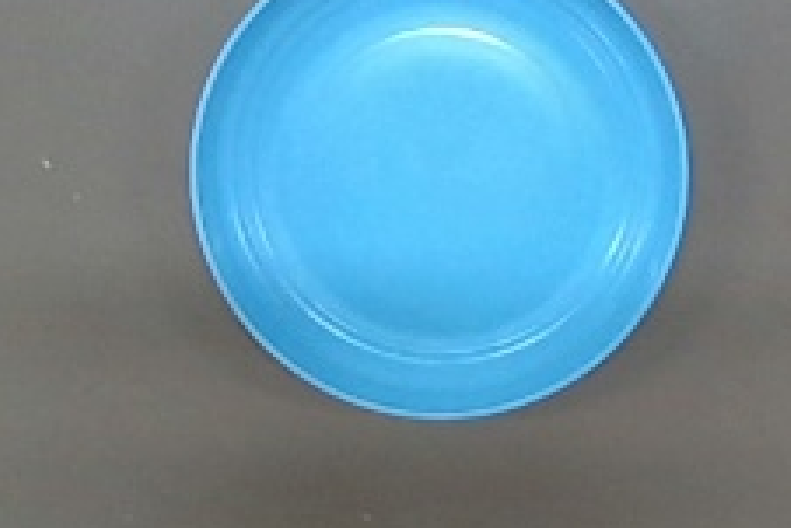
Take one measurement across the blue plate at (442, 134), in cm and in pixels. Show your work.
True size ≈ 19.6 cm
Opposite edges: (266, 347), (613, 0)
Size in pixels = sqrt((613 - 266)^2 + (347 - 0)^2) = 491 px
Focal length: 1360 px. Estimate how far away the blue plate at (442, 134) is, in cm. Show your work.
Depth = focal length * true size / size in pixels = 1360 * 19.6 / 491 = 54.3 cm
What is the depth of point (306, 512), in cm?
58.5
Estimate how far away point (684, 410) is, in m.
0.579
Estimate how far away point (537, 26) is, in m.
0.541
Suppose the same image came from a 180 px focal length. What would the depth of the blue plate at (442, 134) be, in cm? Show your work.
Depth = focal length * true size / size in pixels = 180 * 19.6 / 491 = 7.2 cm
